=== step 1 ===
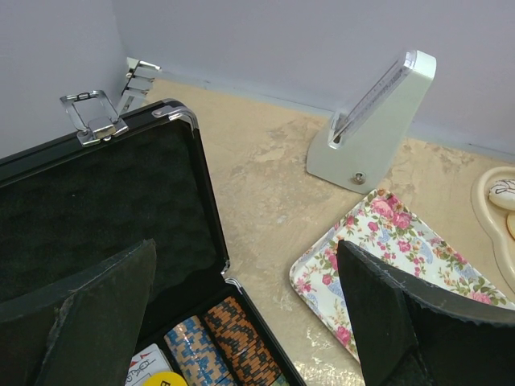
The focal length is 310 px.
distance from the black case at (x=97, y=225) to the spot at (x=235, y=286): 17 cm
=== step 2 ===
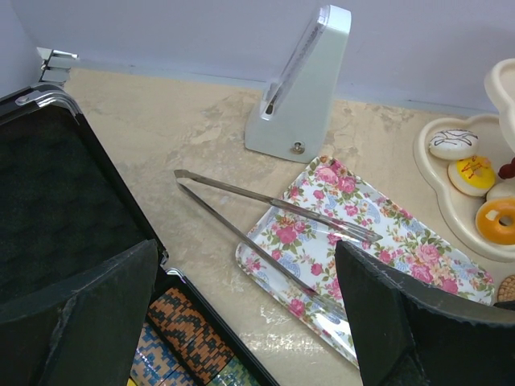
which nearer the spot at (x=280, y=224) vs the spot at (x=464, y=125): The spot at (x=280, y=224)
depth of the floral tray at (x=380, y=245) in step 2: 43 cm
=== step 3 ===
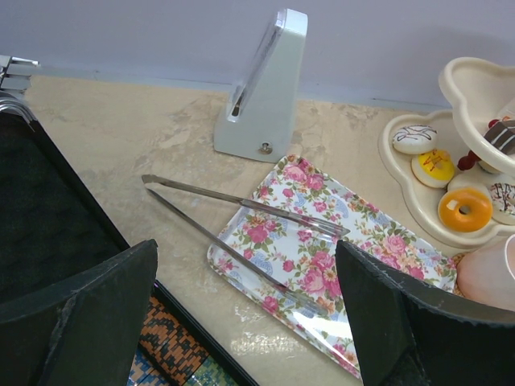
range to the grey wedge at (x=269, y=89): 37 cm
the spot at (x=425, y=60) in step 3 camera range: 54 cm
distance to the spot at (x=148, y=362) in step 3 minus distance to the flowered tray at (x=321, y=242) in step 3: -13 cm
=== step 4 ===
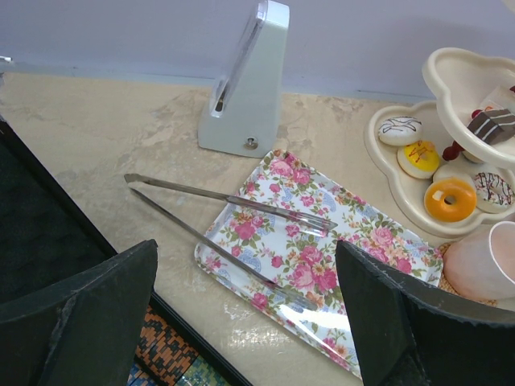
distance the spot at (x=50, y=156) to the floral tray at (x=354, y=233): 42 cm
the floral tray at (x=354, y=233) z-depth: 45 cm
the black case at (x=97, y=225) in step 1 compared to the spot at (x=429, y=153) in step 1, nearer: The black case at (x=97, y=225) in step 1
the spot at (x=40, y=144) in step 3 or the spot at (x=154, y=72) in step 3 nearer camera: The spot at (x=40, y=144) in step 3
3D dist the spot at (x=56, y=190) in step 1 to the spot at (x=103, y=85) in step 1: 37 cm
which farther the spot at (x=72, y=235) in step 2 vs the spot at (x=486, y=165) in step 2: The spot at (x=486, y=165) in step 2
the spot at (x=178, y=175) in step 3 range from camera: 44 cm
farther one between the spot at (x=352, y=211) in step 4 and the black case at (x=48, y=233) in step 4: The spot at (x=352, y=211) in step 4
